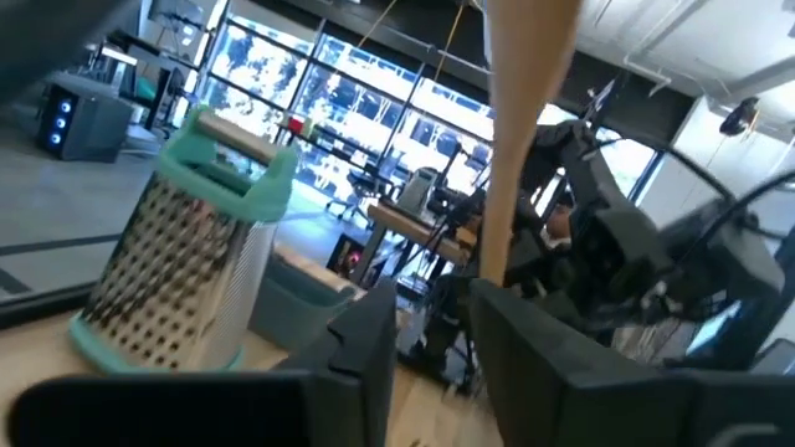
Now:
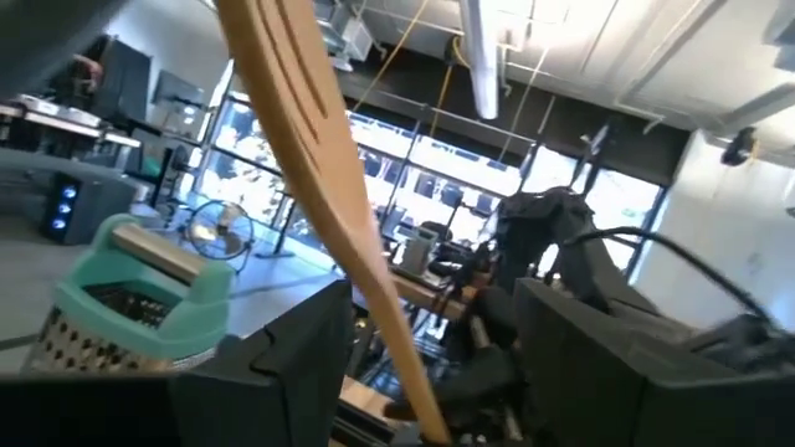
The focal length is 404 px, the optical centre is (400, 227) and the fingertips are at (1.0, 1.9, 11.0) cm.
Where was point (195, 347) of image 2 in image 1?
[270, 216]
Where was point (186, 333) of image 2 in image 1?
[264, 203]
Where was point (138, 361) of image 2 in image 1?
[229, 221]
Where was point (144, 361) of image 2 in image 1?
[234, 221]
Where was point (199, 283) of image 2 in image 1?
[276, 162]
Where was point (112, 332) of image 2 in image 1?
[208, 195]
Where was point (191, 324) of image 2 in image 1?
[268, 197]
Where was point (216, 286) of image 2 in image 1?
[289, 165]
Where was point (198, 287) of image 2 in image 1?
[275, 166]
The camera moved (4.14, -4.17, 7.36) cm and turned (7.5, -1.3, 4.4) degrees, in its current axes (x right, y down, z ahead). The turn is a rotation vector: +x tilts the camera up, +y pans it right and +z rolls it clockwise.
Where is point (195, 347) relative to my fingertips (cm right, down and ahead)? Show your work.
Same point in image 1: (270, 216)
Lens distortion: small
Without the rotation = (270, 216) rotated by (-7.5, 1.3, -4.4) degrees = (281, 279)
Shift in x = 281 - 195 = 86 px
Pixels from centre = 281 - 400 = -119 px
Depth = (focal length * move right - pixels from centre * move ahead) / shift = (404 * 4.14 - (-119) * 7.36) / 86 = (1672.56 - (-875.84)) / 86 = 2548.4 / 86 = 29.6 cm
Right of the camera ≈ -15.1 cm
Down from the camera ≈ 8.9 cm
Offset = (right, down, depth) - fingertips = (-15.1, 8.9, 29.6) - (1.0, 1.9, 11.0) = (-16.1, 7.0, 18.6) cm
Is that point where the fingertips would close? no
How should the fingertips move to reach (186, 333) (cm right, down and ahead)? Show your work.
Same point in image 1: (264, 203)
Lens distortion: small
Without the rotation = (264, 203) rotated by (-7.5, 1.3, -4.4) degrees = (274, 266)
Shift in x = 274 - 186 = 88 px
Pixels from centre = 274 - 400 = -126 px
Depth = (focal length * move right - pixels from centre * move ahead) / shift = (404 * 4.14 - (-126) * 7.36) / 88 = (1672.56 - (-927.36)) / 88 = 2599.92 / 88 = 29.5 cm
Right of the camera ≈ -15.8 cm
Down from the camera ≈ 7.8 cm
Offset = (right, down, depth) - fingertips = (-15.8, 7.8, 29.5) - (1.0, 1.9, 11.0) = (-16.8, 5.9, 18.5) cm
Is that point where the fingertips would close? no
